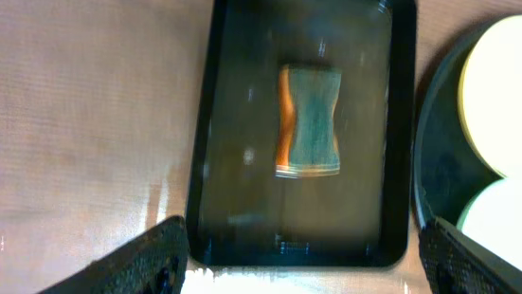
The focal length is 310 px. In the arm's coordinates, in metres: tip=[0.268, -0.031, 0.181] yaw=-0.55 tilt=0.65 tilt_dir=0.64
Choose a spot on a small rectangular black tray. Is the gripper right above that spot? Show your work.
Small rectangular black tray: at (307, 12)
Where the gripper would land: (246, 190)
Offset right in the picture ≈ 0.052 m
Offset up in the picture ≈ 0.173 m
Picture right, in the arm's axes = (cos(yaw), sin(yaw)) = (cos(-0.55), sin(-0.55)) = (0.853, -0.523)
Picture up, in the arm's axes = (-sin(yaw), cos(yaw)) = (0.523, 0.853)
Move = offset right × picture right + offset up × picture up = 0.052 × (0.853, -0.523) + 0.173 × (0.523, 0.853) = (0.135, 0.120) m
Goal = tip + move = (0.268, -0.031) + (0.135, 0.120) = (0.403, 0.089) m
Length of the move = √(0.135² + 0.120²) = 0.181 m
Lined up (within 0.02 m)? 0.181 ≥ 0.02, so no
